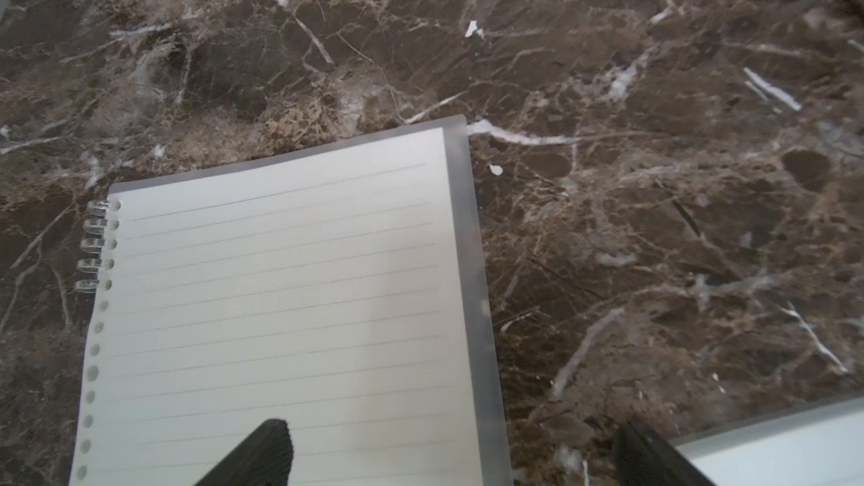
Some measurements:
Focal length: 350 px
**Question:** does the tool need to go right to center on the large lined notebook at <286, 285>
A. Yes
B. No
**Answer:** B.

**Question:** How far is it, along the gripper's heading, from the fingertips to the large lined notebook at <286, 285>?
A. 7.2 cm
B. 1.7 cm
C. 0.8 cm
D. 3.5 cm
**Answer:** A.

